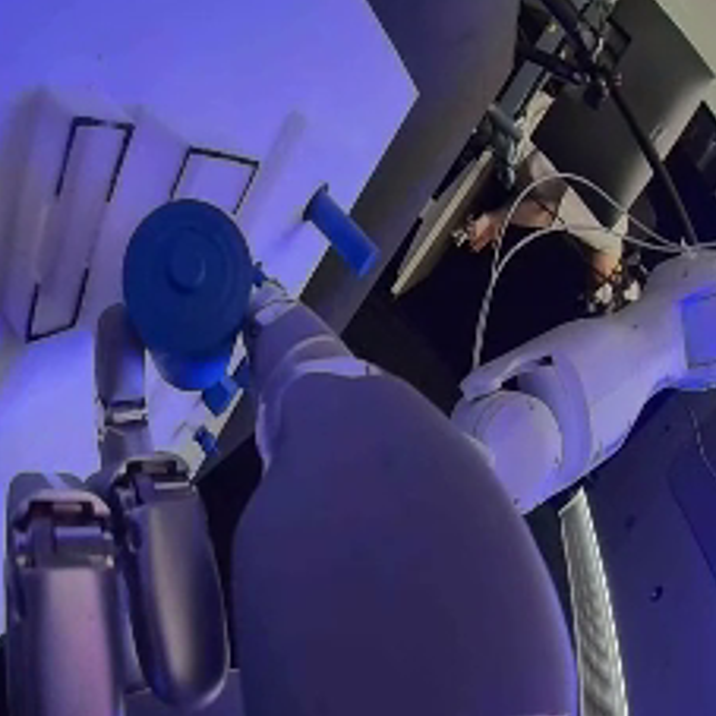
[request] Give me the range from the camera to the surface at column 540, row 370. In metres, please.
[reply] around 0.371 m
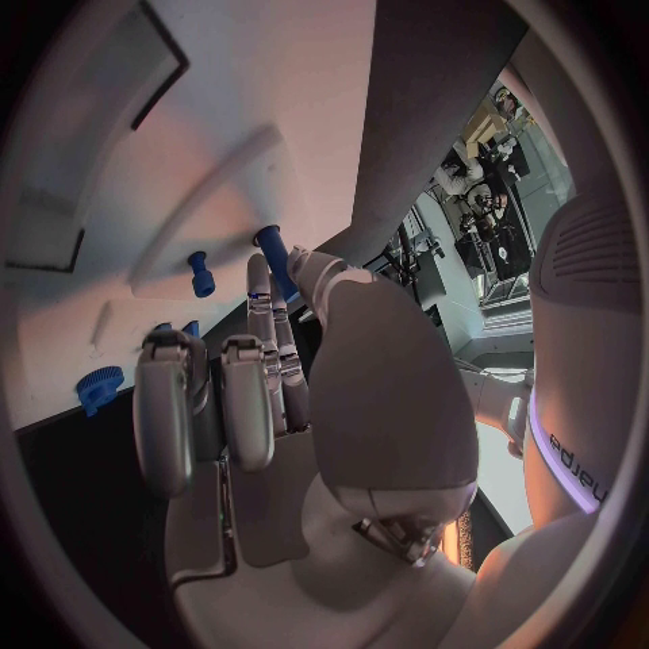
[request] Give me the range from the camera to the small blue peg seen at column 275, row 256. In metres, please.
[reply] around 0.130 m
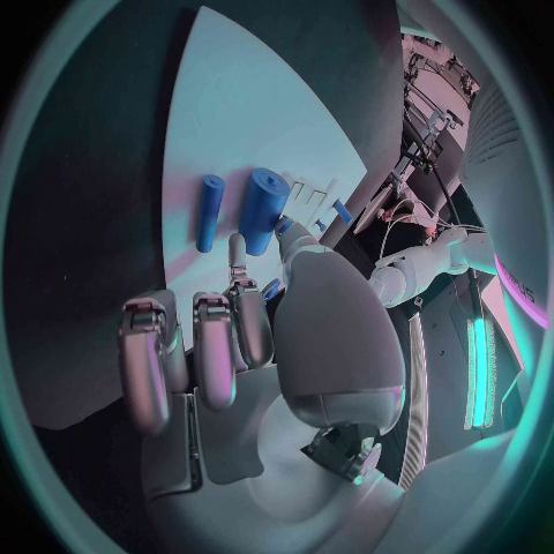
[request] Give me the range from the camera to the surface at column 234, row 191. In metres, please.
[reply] around 0.119 m
